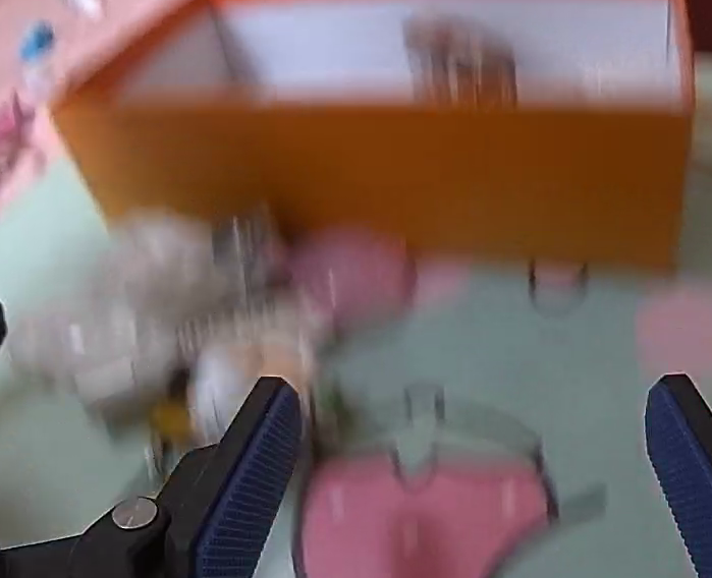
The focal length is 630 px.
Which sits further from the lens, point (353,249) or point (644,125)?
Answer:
The farther one is point (353,249).
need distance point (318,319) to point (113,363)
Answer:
Straight line: 2.8 inches.
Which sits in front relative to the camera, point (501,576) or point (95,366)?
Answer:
Point (501,576).
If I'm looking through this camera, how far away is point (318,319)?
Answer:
The depth is 7.8 inches.
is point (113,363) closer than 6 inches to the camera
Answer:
no
